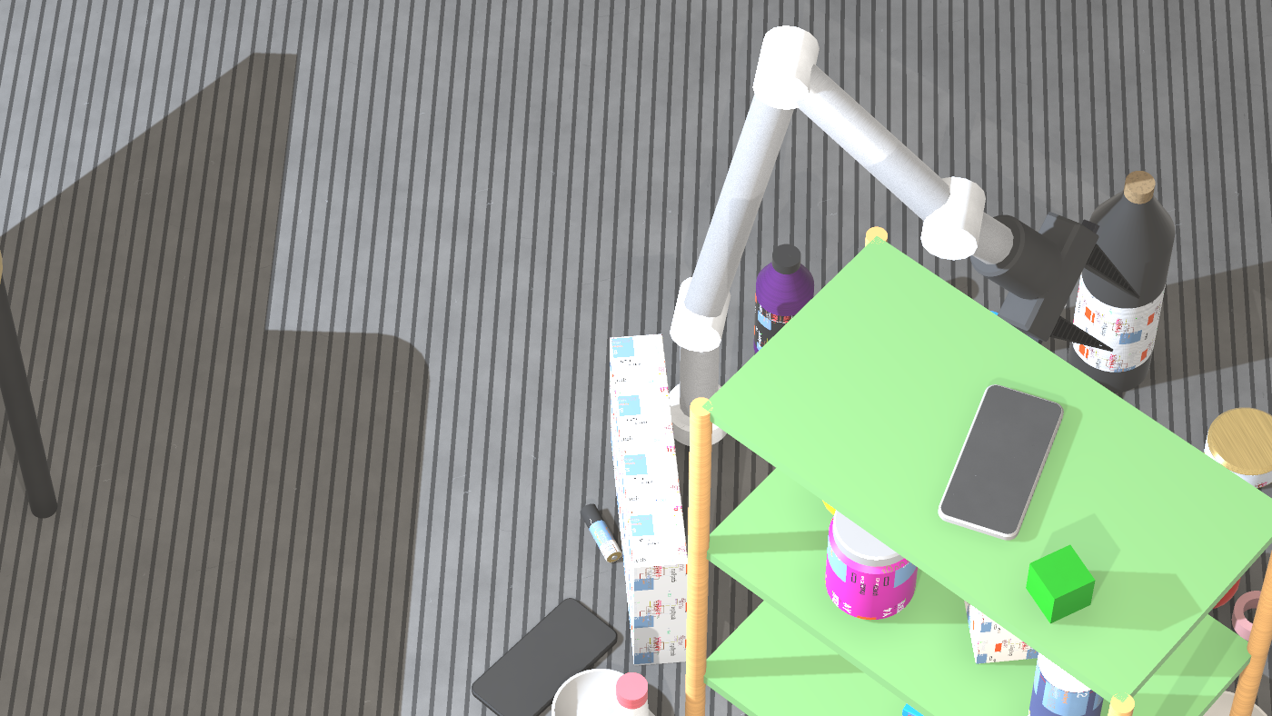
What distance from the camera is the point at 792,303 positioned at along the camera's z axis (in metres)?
3.915

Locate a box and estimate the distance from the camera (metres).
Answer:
(649, 500), 3.689 metres

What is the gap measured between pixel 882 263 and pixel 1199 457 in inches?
12.90

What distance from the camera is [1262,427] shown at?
3.923 m

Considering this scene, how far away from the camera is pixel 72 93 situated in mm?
4229

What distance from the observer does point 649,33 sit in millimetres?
4277

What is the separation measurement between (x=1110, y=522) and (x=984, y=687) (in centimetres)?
24.0

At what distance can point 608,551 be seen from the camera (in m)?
3.859

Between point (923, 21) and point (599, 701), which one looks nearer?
point (599, 701)

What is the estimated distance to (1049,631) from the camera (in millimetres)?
3040

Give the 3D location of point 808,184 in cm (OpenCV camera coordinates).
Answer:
(19.1, -19.2, 415.2)

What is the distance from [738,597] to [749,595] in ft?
0.037

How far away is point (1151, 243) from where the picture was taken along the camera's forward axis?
379.3cm

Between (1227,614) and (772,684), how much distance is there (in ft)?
1.877

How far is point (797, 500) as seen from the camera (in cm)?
337.5

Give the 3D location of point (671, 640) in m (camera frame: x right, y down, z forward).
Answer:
(0.036, 0.283, 3.765)

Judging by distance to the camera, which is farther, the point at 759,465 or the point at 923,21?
the point at 923,21

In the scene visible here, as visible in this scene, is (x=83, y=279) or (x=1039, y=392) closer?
(x=1039, y=392)
